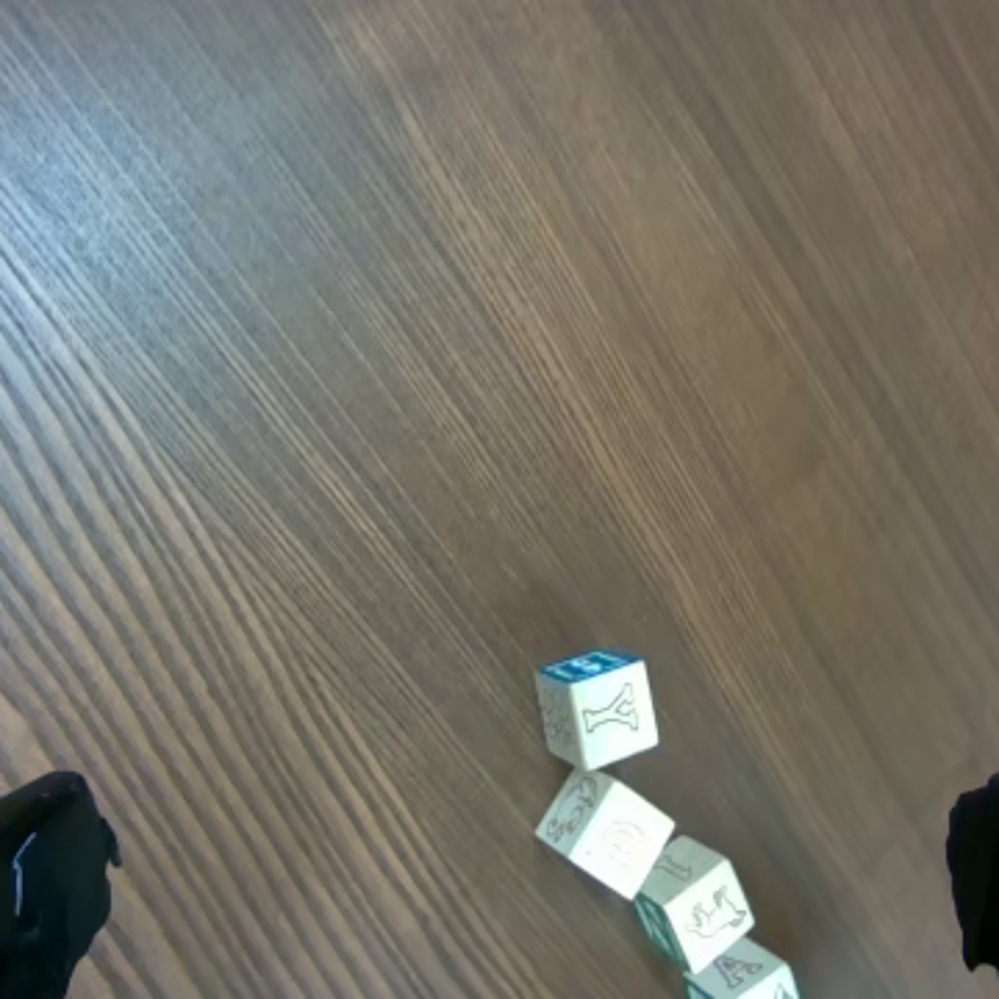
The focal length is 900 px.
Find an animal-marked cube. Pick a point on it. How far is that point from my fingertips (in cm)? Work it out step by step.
Where the fingertips would meet: at (533, 820), depth ≈ 9.5 cm
Animal-marked cube: at (600, 722), depth ≈ 29.8 cm
Ahead = object depth − fingertip depth = 29.8 − 9.5 = 20.3 cm
Right of the fingertips ≈ 2.0 cm
Down from the fingertips ≈ 3.9 cm
Distance = √(ahead² + right² + down²) = √(20.3² + 2.0² + 3.9²) = 20.8 cm
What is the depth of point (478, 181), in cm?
31.7
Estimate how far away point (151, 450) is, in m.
0.268
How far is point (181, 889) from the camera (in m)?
0.269
